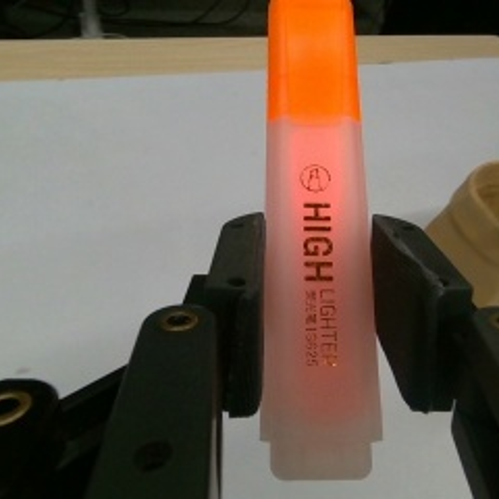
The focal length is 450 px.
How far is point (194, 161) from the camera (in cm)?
32.0
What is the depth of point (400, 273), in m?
0.089
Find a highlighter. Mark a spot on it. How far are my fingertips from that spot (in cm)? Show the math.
Where the fingertips would meet: at (327, 257), depth ≈ 11.2 cm
Highlighter: at (321, 406), depth ≈ 8.8 cm
Forward = object depth − fingertip depth = 8.8 − 11.2 = -2.4 cm
Right of the fingertips ≈ -0.3 cm
Down from the fingertips ≈ 2.9 cm
Straight-line distance = √(forward² + right² + down²) = √((-2.4)² + (-0.3)² + 2.9²) = 3.8 cm
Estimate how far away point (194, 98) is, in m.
0.365
